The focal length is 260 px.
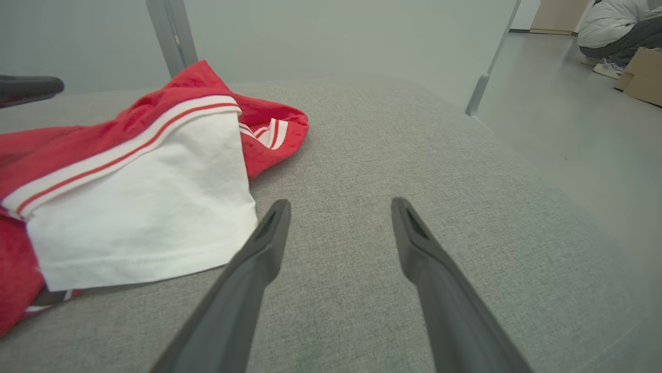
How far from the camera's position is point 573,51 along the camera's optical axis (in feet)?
7.842

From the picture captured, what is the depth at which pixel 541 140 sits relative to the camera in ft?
3.865

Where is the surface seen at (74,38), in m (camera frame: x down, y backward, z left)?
(-0.323, -0.521, 0.559)

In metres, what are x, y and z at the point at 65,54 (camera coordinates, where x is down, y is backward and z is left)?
(-0.294, -0.532, 0.593)

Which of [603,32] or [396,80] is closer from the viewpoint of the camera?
[396,80]

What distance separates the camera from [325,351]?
5.68 inches

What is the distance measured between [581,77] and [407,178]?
257.4 centimetres

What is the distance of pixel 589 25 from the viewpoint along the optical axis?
1955 millimetres

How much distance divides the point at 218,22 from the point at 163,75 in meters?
0.192

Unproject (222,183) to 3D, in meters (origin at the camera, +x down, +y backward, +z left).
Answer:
(-0.002, -0.189, 0.080)

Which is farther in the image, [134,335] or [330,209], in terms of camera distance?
[330,209]

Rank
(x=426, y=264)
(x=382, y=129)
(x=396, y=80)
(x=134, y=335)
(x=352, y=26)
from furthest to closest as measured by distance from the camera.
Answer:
(x=352, y=26) → (x=396, y=80) → (x=382, y=129) → (x=134, y=335) → (x=426, y=264)

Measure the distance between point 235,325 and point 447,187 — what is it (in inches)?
9.00

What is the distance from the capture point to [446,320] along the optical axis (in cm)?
6.1

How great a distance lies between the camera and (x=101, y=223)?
0.149 metres

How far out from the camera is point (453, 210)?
0.223 meters

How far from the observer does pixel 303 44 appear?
68.0cm

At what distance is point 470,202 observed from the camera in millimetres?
232

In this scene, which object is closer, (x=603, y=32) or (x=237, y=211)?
(x=237, y=211)

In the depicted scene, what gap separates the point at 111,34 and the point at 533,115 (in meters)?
1.793

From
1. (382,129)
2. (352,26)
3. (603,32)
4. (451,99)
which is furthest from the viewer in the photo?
(603,32)

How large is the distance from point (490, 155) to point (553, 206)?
0.082 m

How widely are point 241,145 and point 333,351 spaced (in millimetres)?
153
